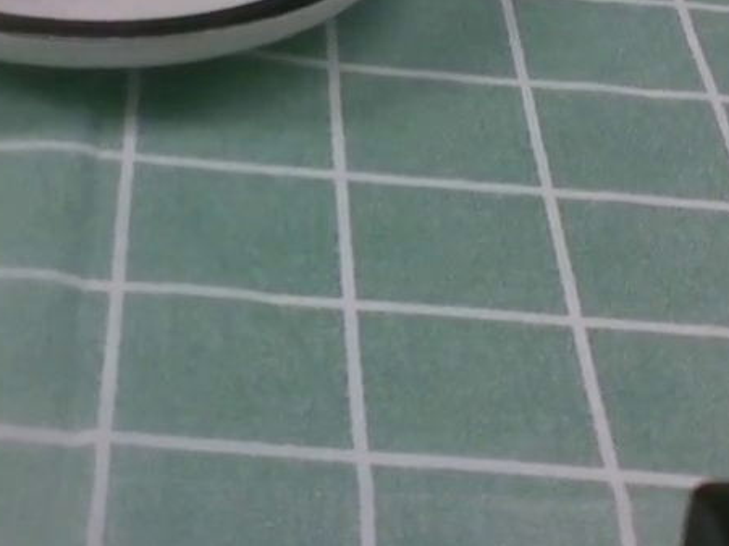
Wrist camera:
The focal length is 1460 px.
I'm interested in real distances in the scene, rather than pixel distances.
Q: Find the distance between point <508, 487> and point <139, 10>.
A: ~0.152 metres
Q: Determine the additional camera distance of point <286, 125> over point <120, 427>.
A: ~0.067 metres
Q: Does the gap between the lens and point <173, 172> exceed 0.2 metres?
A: Yes
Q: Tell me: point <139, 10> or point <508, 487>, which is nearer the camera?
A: Point <508, 487>
